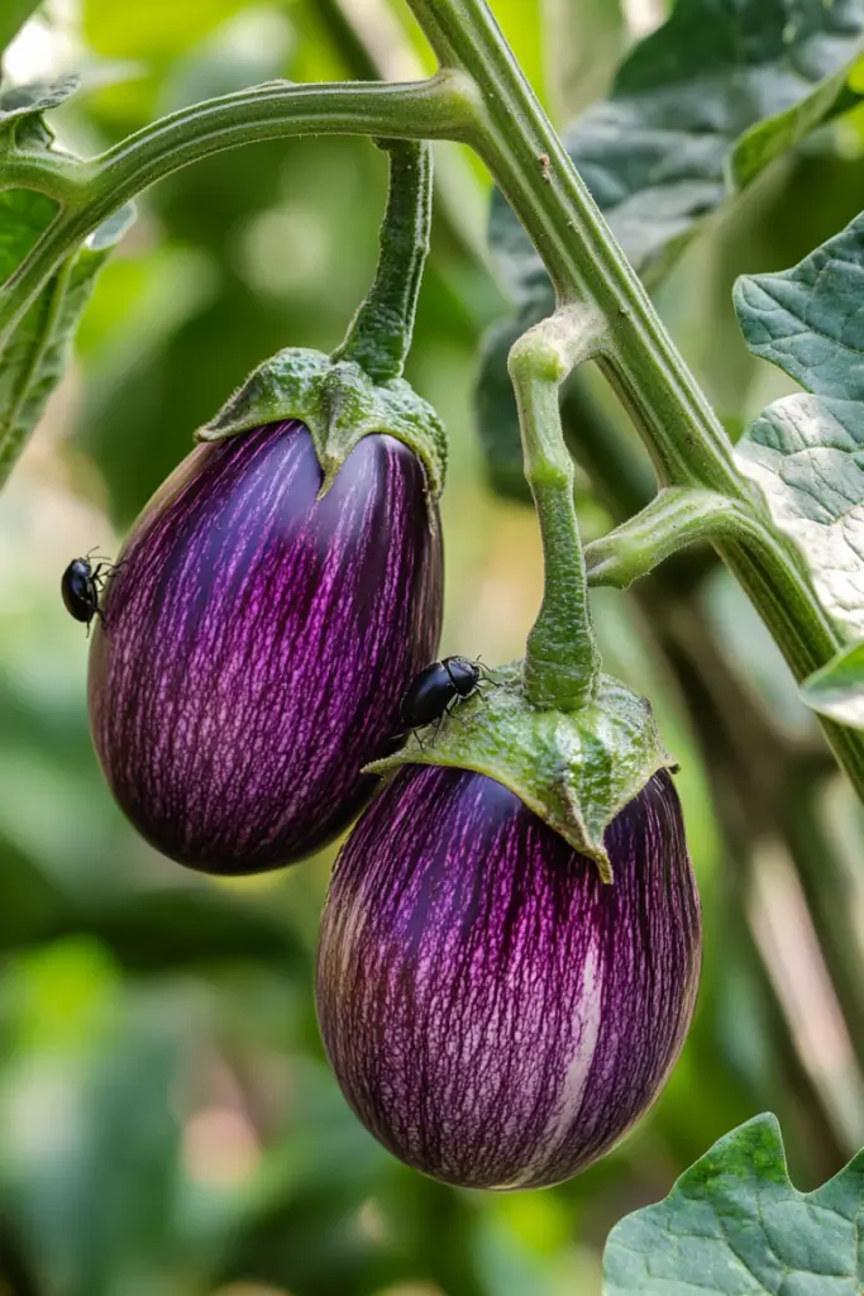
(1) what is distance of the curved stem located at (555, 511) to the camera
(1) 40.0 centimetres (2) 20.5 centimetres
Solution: (1)
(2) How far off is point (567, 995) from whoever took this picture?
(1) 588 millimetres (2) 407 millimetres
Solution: (2)
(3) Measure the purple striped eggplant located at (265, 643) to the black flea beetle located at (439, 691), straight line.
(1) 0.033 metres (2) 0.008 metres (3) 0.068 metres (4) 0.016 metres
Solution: (1)
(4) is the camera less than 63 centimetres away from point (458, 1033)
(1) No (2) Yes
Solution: (2)
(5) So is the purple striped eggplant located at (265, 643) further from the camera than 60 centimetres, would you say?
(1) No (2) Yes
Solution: (1)
